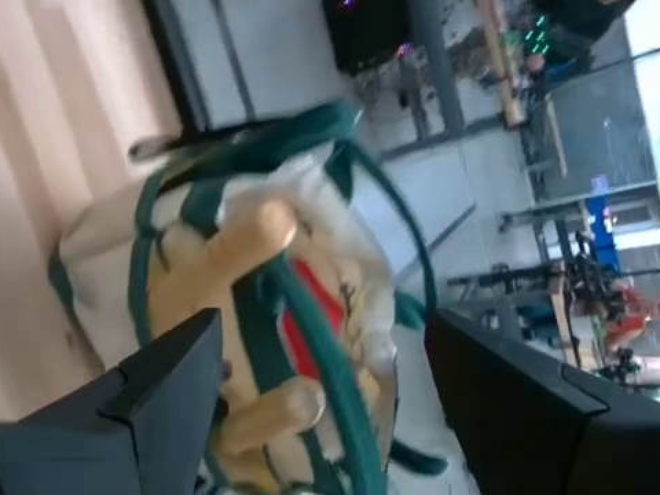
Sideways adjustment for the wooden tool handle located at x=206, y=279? 4.3 centimetres left or so.
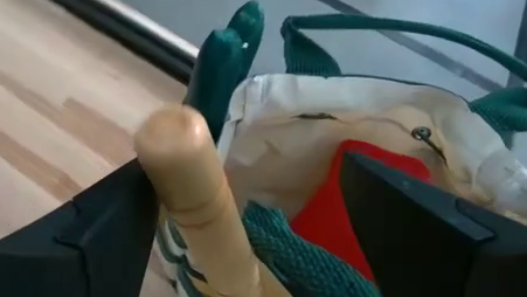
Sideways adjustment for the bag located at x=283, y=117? 2.2 centimetres right or so.
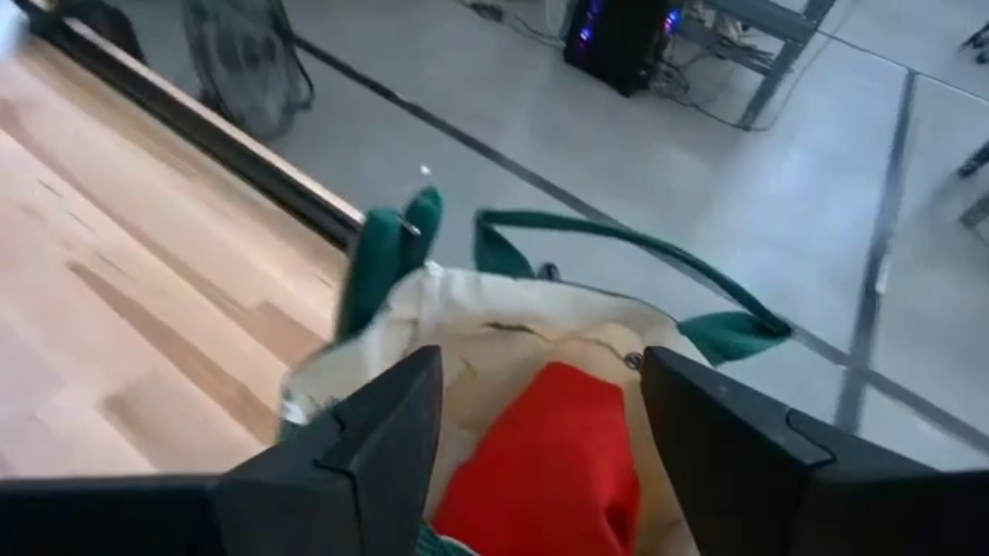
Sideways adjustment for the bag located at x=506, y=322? 1.0 centimetres left or so.
